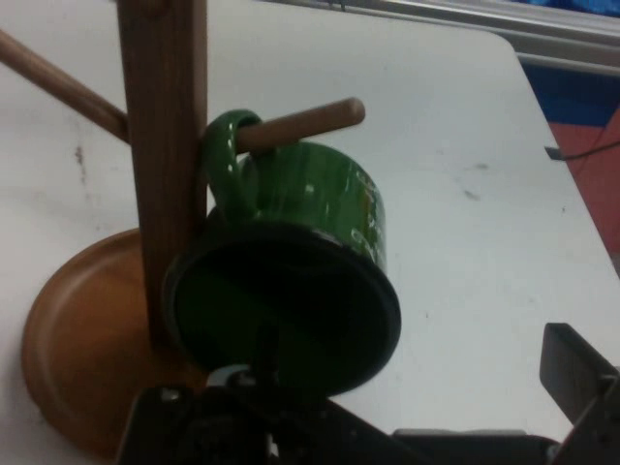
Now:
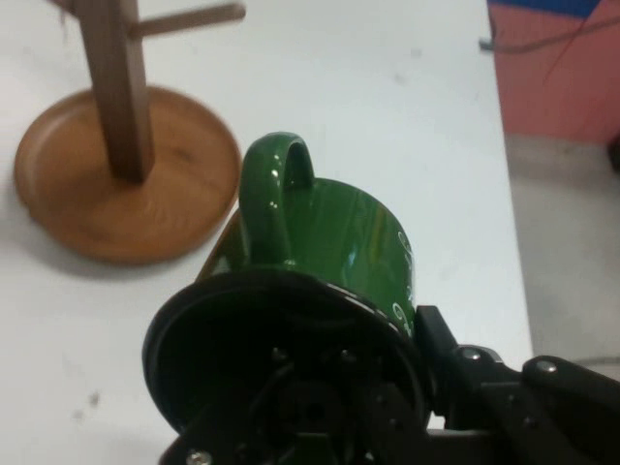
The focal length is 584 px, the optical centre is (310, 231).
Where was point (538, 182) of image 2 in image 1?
hidden
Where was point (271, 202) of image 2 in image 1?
moved
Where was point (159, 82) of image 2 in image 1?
hidden
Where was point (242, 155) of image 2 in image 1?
hidden
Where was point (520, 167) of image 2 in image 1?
hidden
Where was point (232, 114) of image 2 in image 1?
hidden
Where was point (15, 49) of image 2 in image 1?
[28, 194]
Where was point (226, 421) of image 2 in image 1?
on the gripper
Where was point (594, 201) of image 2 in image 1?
out of view
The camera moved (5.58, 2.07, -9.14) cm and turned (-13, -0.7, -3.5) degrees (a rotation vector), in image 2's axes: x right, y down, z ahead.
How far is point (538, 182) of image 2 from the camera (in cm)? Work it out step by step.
In image 1: hidden, so can't triangulate
Depth ≈ 146.6 cm
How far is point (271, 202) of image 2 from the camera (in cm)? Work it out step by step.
In image 1: it moved, so can't triangulate
Depth ≈ 12.8 cm
